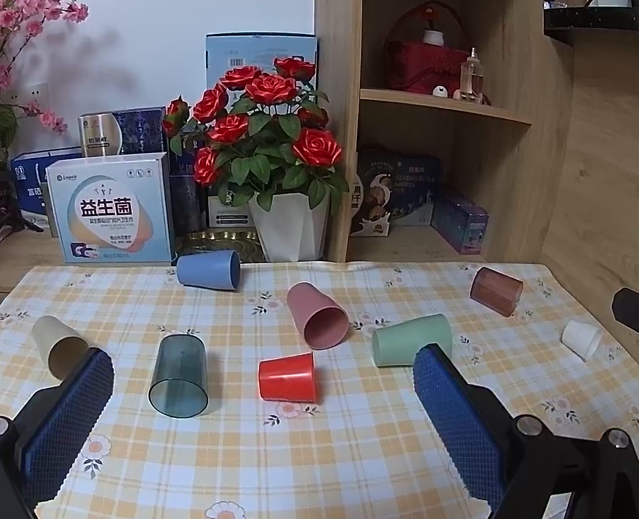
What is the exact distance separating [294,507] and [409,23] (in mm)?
1007

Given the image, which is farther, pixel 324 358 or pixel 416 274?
pixel 416 274

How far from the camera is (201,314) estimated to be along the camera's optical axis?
58.2 cm

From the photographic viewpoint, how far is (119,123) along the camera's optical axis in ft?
2.326

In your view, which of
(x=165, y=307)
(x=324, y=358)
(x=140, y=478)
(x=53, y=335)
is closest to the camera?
(x=140, y=478)

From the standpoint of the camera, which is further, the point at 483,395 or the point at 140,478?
the point at 140,478

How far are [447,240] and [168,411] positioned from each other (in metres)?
0.814

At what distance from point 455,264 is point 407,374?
15.42 inches

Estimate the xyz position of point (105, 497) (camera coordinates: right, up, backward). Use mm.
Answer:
(-205, -250, -276)

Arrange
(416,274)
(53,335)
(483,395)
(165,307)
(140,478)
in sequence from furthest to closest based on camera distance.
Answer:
(416,274), (165,307), (53,335), (140,478), (483,395)

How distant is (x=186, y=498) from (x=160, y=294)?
394 millimetres

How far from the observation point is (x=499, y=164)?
81.0cm

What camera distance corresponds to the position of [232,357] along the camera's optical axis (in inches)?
19.76

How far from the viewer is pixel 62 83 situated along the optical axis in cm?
76.7

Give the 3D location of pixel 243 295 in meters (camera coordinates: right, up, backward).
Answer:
(-0.131, -0.064, -0.640)

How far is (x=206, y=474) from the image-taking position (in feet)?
1.093

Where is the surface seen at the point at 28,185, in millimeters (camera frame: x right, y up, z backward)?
(-799, 201, -790)

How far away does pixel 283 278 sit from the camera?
69.6 cm

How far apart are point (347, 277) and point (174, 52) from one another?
706 mm

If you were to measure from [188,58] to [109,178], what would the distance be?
400 mm

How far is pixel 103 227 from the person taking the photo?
70.4 cm

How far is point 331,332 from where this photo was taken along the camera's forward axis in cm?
55.2

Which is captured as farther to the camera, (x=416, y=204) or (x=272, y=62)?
(x=416, y=204)
